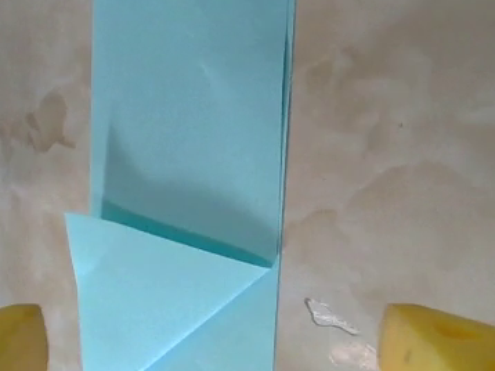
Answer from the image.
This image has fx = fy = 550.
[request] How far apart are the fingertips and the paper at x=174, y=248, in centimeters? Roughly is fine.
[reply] 11 centimeters.
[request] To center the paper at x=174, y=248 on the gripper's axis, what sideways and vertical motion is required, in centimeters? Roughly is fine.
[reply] Left by 1 centimeter; down by 5 centimeters.
